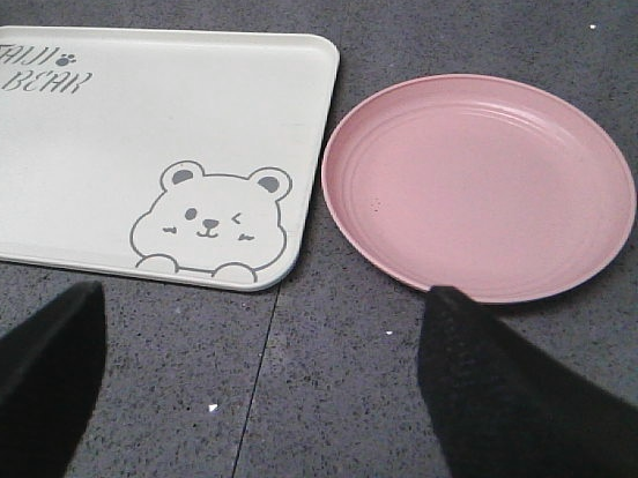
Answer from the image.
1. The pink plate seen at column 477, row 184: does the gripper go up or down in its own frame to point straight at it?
down
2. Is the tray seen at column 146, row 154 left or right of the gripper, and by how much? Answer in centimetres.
left by 9.5
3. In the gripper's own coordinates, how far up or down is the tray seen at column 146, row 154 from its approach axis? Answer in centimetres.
down by 7.3
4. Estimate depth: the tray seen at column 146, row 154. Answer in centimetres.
46.5
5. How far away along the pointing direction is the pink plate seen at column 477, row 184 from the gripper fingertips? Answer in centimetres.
27.7
